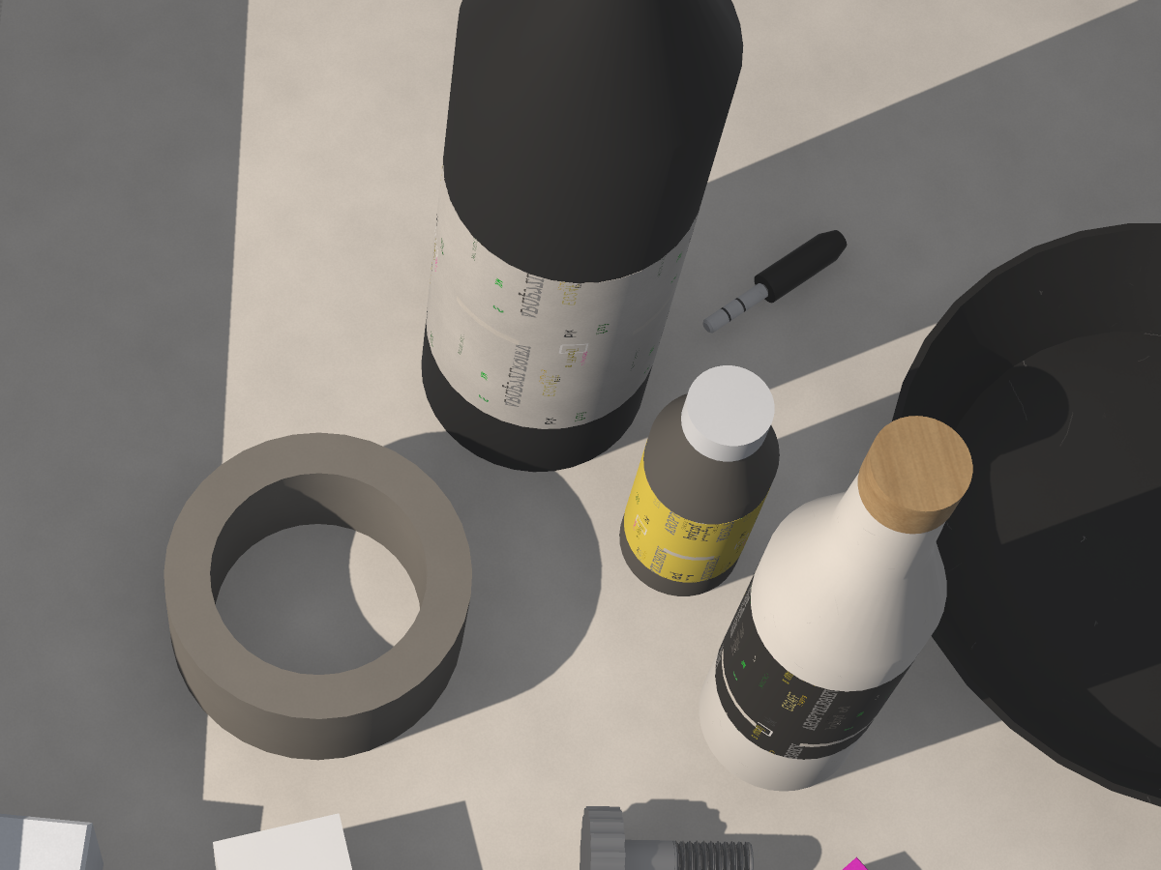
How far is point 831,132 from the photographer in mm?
1029

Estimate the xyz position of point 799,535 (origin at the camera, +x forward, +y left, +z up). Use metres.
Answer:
(0.778, -0.069, -0.031)

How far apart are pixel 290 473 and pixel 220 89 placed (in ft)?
0.651

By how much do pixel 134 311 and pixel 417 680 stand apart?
0.203 m

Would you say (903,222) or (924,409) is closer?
(924,409)

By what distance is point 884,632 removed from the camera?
773 mm

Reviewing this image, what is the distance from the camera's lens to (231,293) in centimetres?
96.9

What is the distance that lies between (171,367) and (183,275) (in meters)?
0.040

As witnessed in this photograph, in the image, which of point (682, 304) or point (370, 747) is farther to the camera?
point (682, 304)

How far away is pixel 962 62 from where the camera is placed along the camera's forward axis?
105.0 cm

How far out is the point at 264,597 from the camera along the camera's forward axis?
3.015 feet

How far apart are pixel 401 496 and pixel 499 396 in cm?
5.1

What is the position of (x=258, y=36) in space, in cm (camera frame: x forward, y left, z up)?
(101.9, 13.2, 16.4)

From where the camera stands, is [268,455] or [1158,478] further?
[1158,478]

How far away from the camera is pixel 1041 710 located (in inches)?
36.56

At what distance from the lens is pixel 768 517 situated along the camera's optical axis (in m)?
0.954

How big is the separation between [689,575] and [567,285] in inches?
5.96

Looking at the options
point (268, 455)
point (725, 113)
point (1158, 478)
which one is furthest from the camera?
point (1158, 478)

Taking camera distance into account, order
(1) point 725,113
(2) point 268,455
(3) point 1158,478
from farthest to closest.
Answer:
(3) point 1158,478
(2) point 268,455
(1) point 725,113

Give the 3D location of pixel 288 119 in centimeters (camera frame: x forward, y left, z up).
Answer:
(100.4, 11.8, 12.8)

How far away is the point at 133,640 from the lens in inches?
35.71

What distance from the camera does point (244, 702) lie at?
33.57 inches

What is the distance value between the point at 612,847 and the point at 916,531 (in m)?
0.197
